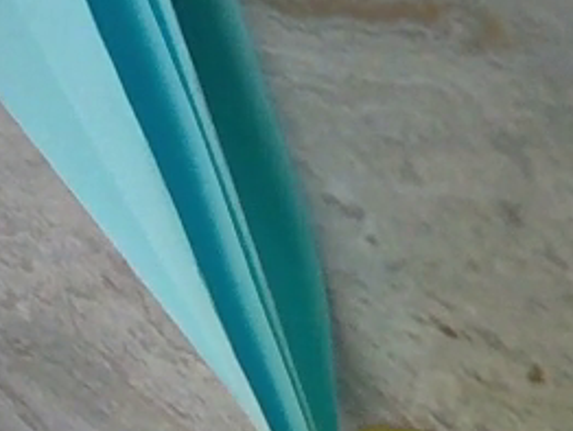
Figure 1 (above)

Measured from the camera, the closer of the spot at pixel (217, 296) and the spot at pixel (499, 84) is the spot at pixel (499, 84).
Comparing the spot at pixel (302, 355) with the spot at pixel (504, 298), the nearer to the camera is the spot at pixel (504, 298).
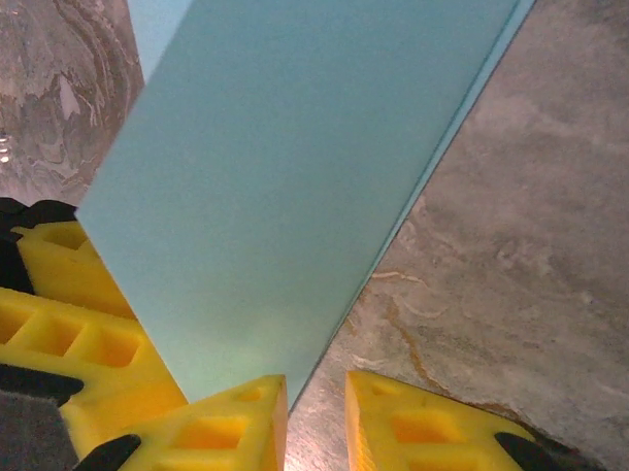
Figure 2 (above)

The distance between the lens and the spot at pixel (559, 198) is 5.6 cm.
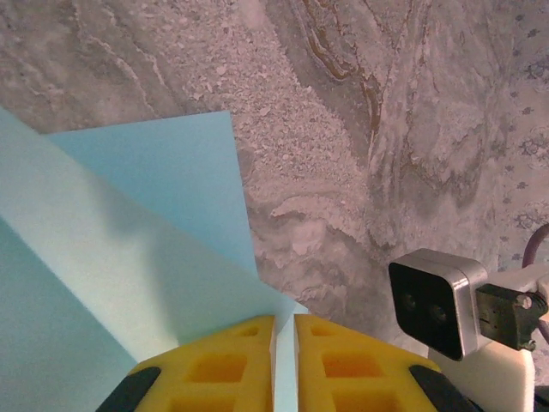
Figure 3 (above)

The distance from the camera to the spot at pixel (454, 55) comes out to 28.2 cm.
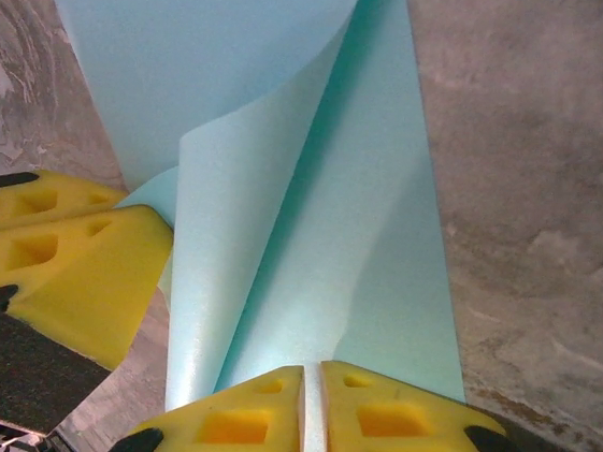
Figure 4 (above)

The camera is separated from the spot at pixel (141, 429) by 6.5 cm.
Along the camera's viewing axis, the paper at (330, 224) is 7.7 cm out.
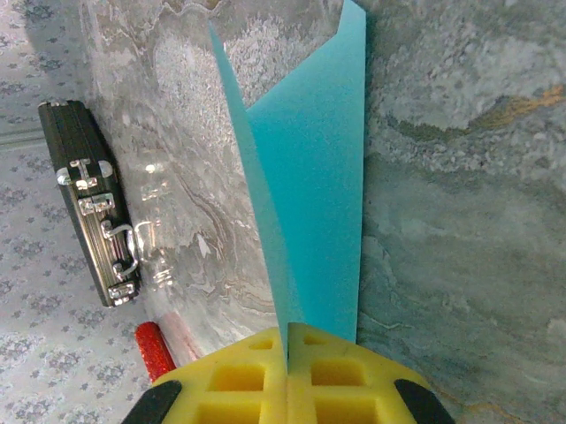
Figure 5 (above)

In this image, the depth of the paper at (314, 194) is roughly 11.2 cm.
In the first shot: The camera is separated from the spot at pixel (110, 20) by 9.3 cm.
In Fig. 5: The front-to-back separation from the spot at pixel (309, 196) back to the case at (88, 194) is 32.9 cm.
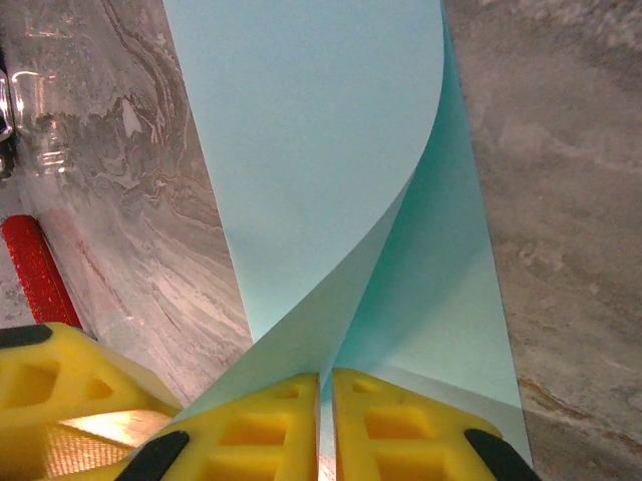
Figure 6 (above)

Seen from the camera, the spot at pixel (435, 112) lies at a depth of 7.8 cm.
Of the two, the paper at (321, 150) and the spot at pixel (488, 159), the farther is the paper at (321, 150).
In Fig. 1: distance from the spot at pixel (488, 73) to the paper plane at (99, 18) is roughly 4.8 cm
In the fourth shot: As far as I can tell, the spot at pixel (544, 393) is 6.0 cm from the camera.
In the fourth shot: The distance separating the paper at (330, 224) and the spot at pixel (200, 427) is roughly 4.0 cm.
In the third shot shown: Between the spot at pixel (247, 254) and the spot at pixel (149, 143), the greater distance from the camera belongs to the spot at pixel (247, 254).
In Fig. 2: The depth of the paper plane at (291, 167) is 7.9 cm.
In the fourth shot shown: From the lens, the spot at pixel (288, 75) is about 7.2 cm away.
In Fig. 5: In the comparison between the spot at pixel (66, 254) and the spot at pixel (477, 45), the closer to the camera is the spot at pixel (477, 45).
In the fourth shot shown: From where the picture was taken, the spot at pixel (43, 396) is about 10.3 cm away.
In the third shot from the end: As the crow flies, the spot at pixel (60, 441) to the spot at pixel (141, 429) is 47.3 cm.
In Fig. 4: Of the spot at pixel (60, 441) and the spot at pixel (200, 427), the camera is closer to the spot at pixel (200, 427).
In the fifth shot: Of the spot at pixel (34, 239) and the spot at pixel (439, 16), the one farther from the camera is the spot at pixel (34, 239).
